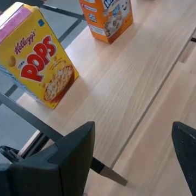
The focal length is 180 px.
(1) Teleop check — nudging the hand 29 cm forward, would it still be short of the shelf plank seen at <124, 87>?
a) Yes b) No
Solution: b)
